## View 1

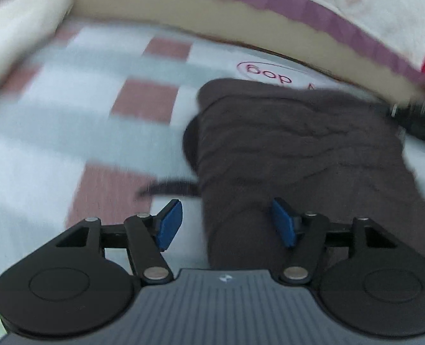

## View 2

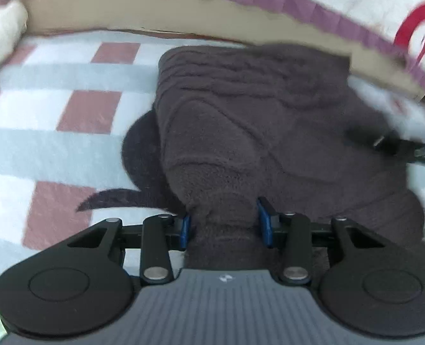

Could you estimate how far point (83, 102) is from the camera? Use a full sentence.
In camera coordinates, point (83, 102) has a depth of 267 millimeters.
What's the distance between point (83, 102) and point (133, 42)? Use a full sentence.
A straight line from point (83, 102) to point (133, 42) would be 167 millimeters long.
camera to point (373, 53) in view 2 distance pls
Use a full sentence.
The range from the camera to point (373, 53) in view 2 is 411 millimeters.
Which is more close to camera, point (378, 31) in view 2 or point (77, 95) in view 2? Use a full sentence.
In the comparison between point (378, 31) in view 2 and point (77, 95) in view 2, the closer to the camera is point (77, 95) in view 2.
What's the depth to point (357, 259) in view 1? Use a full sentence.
Point (357, 259) in view 1 is at a depth of 62 millimeters.
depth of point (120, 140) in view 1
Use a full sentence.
Judging by eye, point (120, 140) in view 1 is 232 millimeters from the camera.
